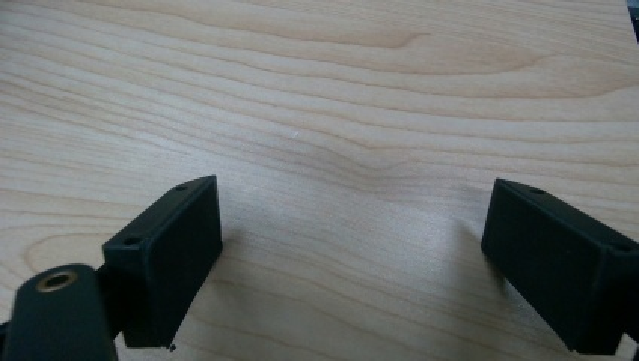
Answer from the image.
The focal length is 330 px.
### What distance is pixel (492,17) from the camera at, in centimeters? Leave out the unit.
15.1

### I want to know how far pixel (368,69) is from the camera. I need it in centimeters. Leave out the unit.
13.7

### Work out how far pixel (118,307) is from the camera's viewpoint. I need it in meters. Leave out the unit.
0.062

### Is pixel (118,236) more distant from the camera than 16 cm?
No.

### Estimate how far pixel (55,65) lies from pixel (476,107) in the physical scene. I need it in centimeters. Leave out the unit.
17.8

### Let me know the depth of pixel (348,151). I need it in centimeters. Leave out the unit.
12.1

